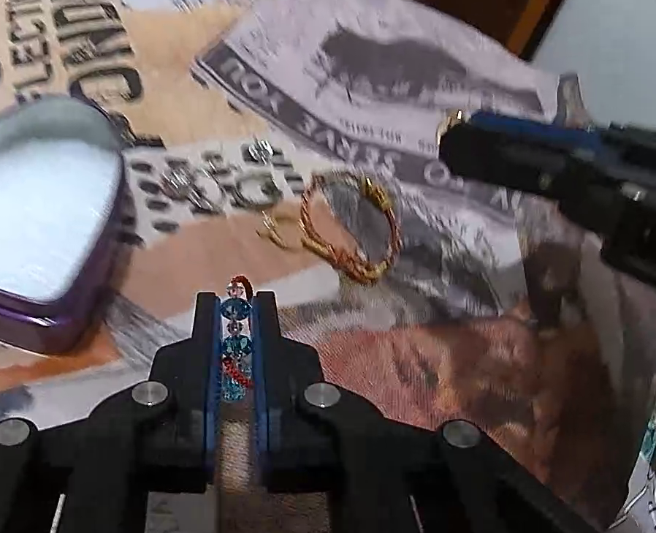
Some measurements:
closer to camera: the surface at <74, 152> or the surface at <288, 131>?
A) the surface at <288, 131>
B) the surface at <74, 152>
B

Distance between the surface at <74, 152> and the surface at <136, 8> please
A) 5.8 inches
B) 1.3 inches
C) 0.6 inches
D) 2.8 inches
A

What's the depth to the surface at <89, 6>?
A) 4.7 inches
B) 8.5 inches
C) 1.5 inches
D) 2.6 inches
B

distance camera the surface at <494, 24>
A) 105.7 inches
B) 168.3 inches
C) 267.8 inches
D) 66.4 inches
D

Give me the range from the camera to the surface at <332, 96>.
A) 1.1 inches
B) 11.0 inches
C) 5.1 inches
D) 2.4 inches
B

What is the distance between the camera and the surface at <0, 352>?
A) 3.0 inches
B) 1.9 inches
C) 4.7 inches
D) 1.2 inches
C

